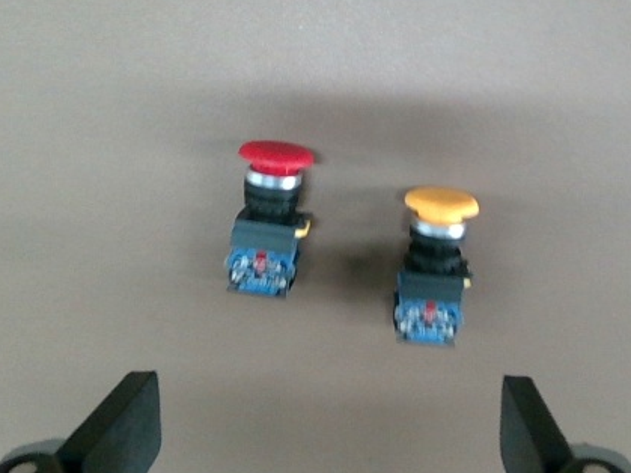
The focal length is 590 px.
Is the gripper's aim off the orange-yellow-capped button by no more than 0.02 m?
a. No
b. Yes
a
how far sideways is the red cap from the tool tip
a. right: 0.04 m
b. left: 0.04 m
b
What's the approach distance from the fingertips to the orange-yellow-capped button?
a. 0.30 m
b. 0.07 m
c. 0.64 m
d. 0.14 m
d
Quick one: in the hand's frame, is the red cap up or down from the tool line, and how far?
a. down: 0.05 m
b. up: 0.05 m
b
